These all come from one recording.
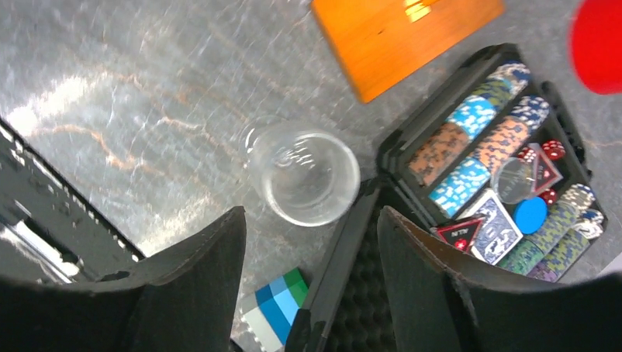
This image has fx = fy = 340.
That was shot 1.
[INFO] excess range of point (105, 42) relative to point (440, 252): 21.8 cm.
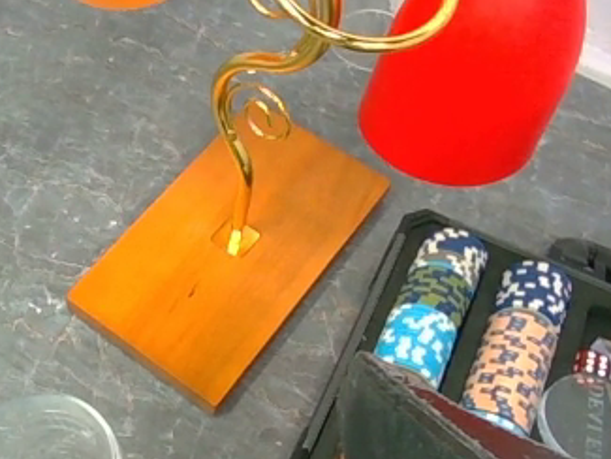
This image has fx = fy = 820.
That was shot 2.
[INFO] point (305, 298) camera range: 55.5 cm.
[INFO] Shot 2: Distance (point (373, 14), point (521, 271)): 29.2 cm.
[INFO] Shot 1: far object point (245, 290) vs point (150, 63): Point (245, 290).
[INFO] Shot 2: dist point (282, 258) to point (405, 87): 20.2 cm.
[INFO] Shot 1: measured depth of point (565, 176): 43.7 cm.
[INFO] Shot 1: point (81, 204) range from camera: 33.2 cm.
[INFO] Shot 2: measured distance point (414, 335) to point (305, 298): 9.9 cm.
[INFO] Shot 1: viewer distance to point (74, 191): 32.8 cm.
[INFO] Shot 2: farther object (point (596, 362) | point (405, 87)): Point (596, 362).
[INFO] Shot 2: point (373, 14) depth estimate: 71.4 cm.
